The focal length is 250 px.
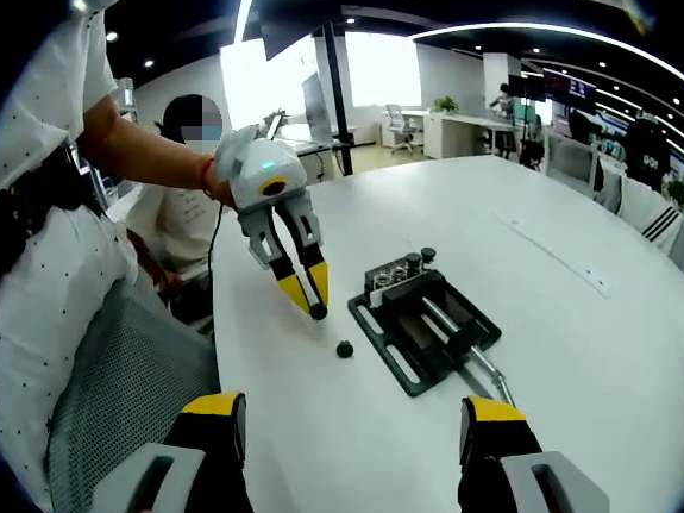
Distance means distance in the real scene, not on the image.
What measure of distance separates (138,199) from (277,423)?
2.781ft

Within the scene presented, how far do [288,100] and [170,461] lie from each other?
465.6 centimetres

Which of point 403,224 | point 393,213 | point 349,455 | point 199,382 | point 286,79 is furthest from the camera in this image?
point 286,79

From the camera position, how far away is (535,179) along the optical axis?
709 millimetres

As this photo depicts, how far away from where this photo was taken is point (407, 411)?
0.203m

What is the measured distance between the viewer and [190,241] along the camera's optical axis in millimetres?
804

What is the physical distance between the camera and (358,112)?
4.310m

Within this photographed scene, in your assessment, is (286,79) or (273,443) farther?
(286,79)

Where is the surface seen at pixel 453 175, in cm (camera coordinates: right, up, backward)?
(35.3, 26.5, -72.2)

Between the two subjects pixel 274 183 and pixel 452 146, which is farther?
pixel 452 146

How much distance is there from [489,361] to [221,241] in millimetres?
551

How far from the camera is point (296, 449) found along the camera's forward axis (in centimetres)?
18.1

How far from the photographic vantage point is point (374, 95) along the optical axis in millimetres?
4183

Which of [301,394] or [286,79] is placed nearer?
[301,394]

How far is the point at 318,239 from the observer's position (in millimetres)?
276

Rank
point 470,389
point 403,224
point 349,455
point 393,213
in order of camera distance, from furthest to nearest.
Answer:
point 393,213 → point 403,224 → point 470,389 → point 349,455

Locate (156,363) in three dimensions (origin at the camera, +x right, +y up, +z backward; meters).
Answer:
(-0.204, -0.111, -0.201)

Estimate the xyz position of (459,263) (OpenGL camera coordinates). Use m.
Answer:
(0.187, -0.009, -0.371)

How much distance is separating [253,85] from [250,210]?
4.451m

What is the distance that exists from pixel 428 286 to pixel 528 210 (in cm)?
46.3

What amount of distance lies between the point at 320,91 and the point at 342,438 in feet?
2.750

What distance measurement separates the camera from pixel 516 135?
3.148m

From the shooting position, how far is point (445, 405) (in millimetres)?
200
